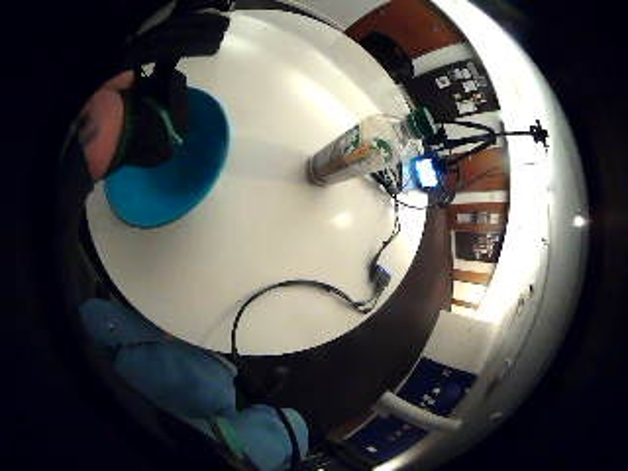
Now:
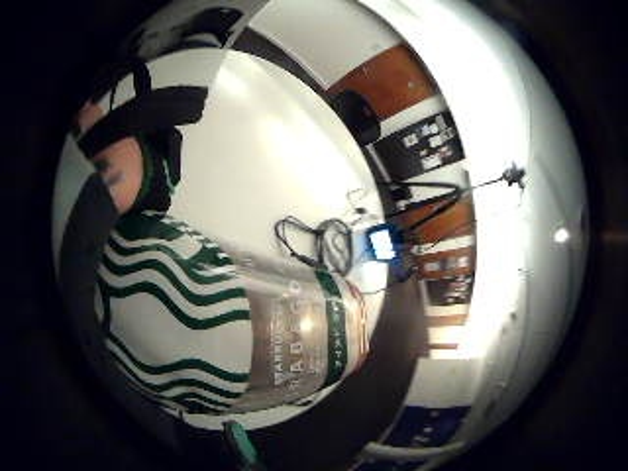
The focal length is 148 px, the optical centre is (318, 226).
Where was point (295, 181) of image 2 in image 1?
[353, 107]
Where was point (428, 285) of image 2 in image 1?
[457, 237]
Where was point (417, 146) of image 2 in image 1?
[450, 88]
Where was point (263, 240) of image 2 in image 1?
hidden
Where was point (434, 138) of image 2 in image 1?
[467, 83]
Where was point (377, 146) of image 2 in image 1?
[409, 85]
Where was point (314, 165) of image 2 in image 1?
[365, 96]
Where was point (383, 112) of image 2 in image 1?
[414, 51]
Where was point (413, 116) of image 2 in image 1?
[443, 59]
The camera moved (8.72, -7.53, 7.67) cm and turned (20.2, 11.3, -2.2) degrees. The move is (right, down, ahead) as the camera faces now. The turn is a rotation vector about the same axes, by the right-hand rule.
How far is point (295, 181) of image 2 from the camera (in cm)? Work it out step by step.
Same point in image 1: (353, 107)
Lens distortion: too large to triangulate
Depth ≈ 36.0 cm
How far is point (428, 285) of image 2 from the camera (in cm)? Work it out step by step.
Same point in image 1: (457, 237)
Lens distortion: too large to triangulate
Depth ≈ 314.1 cm
